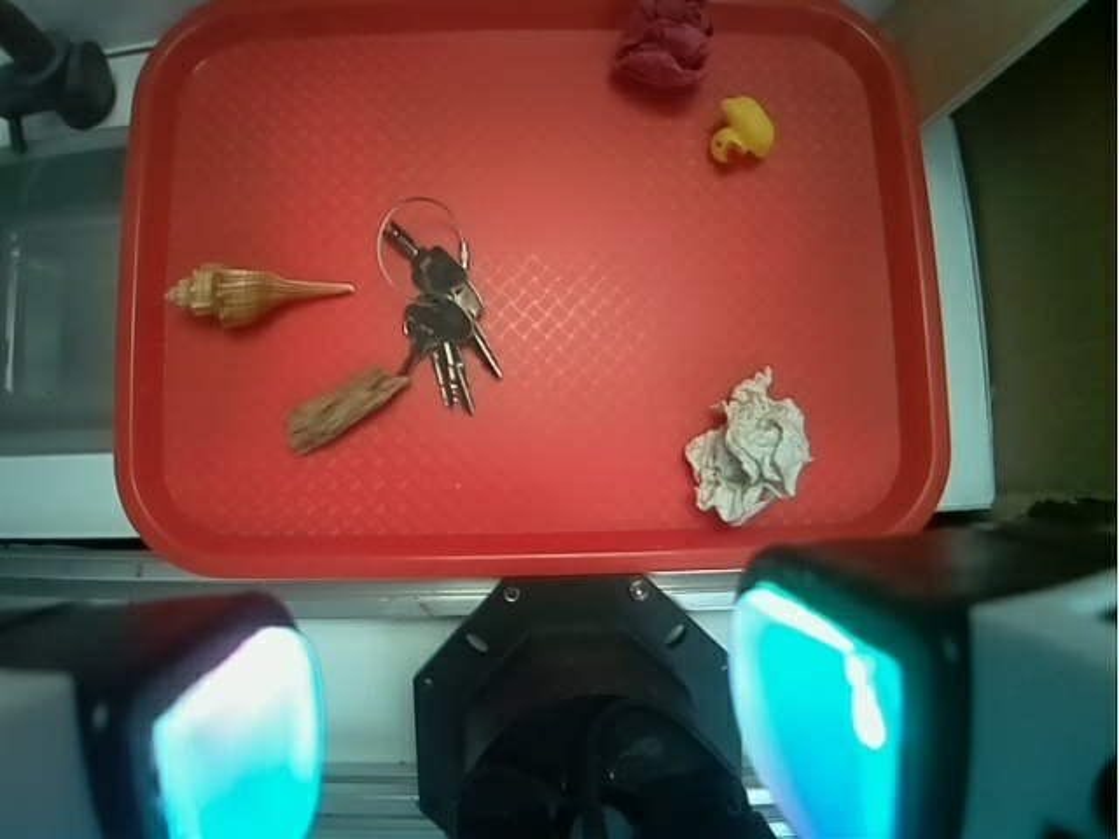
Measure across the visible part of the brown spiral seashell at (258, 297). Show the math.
Real size ≈ 2.4 cm
Edge pixels: (255, 321), (262, 271)
Size in the image = sqrt((262 - 255)^2 + (321 - 271)^2) = 50 px
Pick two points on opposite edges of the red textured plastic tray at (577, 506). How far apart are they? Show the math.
Real size ≈ 41.4 cm
Edge pixels: (121, 289), (936, 289)
Size in the image = 936 - 121 = 815 px
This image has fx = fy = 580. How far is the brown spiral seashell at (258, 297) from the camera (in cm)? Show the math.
Distance = focal length * real size / size in the image = 580 * 2.4 / 50 = 27.8 cm
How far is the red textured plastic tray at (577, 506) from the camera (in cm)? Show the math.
Distance = focal length * real size / size in the image = 580 * 41.4 / 815 = 29.5 cm
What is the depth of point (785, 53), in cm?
30.0
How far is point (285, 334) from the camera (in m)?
0.29
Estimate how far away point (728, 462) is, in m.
0.28
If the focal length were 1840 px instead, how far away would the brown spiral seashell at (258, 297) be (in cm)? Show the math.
Distance = focal length * real size / size in the image = 1840 * 2.4 / 50 = 88.3 cm
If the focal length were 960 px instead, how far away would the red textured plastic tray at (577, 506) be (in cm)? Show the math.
Distance = focal length * real size / size in the image = 960 * 41.4 / 815 = 48.8 cm
